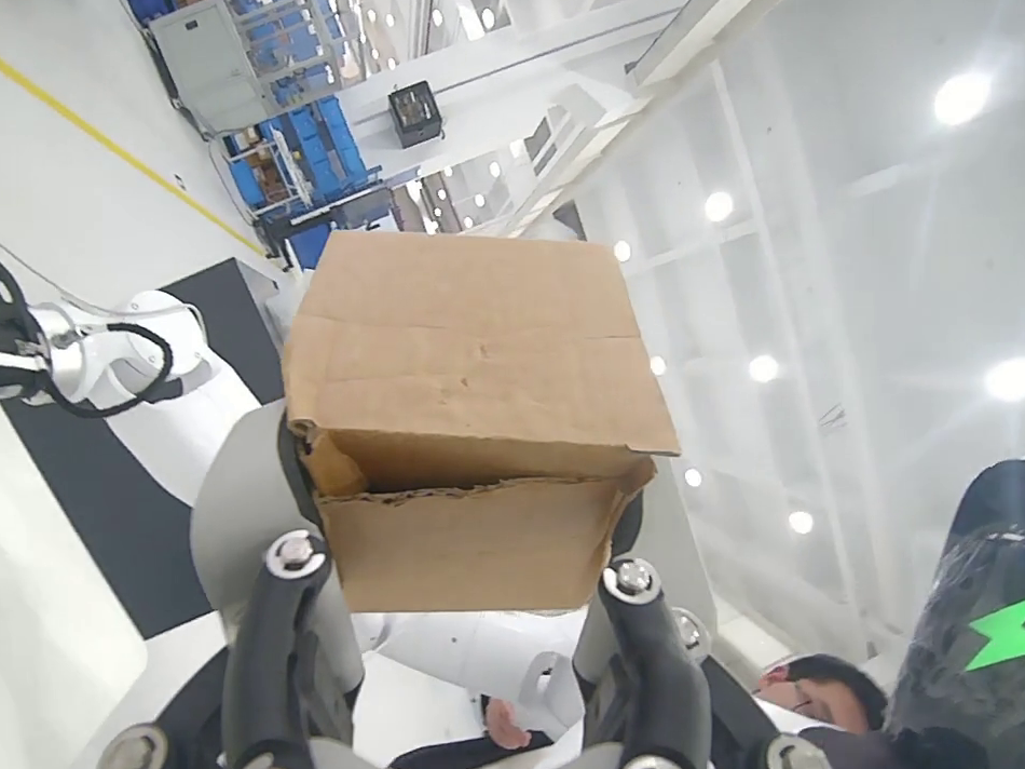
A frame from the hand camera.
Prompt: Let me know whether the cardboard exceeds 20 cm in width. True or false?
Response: False.

